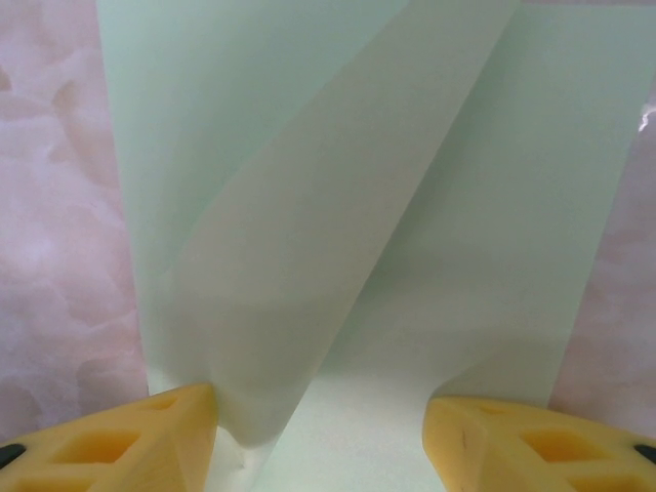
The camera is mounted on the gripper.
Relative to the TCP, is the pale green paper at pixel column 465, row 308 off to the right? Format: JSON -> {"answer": true}
